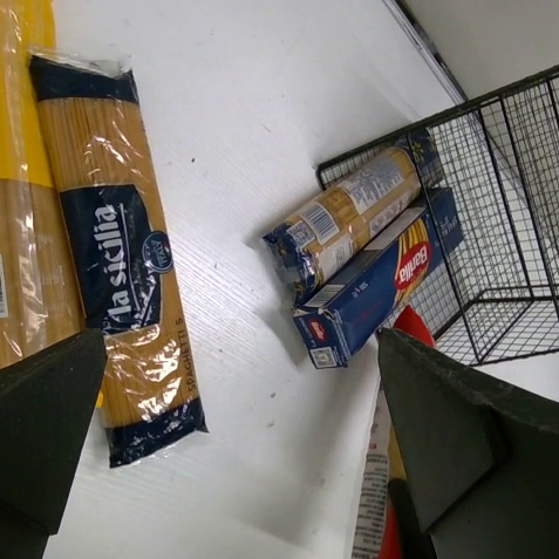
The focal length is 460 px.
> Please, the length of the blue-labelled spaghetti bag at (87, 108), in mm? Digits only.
272
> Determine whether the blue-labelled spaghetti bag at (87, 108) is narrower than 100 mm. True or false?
true
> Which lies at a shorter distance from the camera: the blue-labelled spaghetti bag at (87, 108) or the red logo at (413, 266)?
blue-labelled spaghetti bag
